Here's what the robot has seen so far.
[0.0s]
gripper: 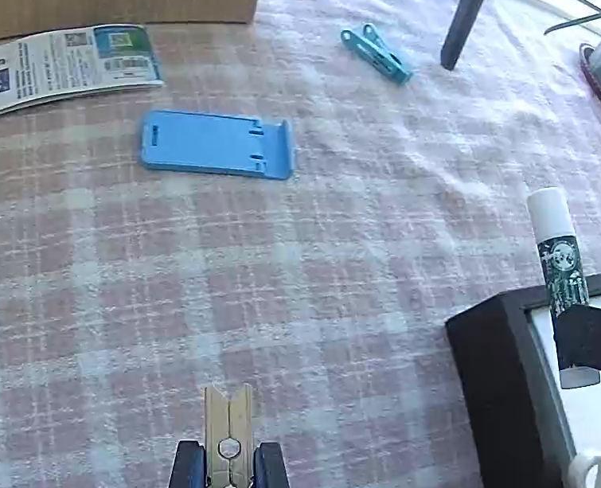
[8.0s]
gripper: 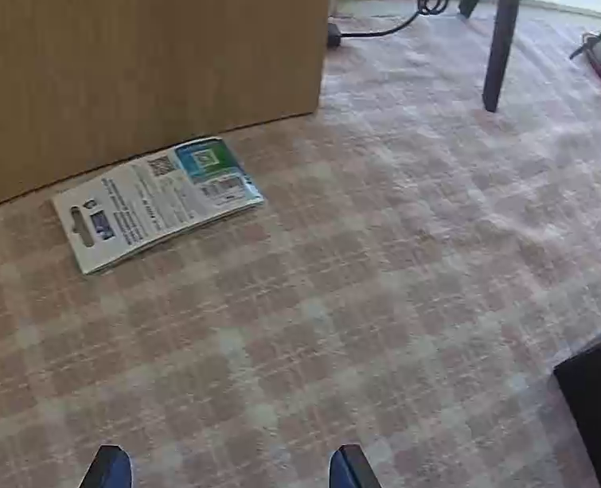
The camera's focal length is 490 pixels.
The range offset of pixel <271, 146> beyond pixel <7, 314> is 3.4 inches.
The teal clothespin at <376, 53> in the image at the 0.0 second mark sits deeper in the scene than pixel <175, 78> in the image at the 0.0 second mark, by 2.3 inches.
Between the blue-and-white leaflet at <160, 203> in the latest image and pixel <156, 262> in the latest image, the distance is 1.4 inches.
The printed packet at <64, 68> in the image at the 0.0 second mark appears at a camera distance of 10.1 inches.
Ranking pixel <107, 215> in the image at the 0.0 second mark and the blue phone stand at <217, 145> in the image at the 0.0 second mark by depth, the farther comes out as the blue phone stand at <217, 145> in the image at the 0.0 second mark.
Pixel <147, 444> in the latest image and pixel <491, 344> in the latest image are 7.7 inches apart.
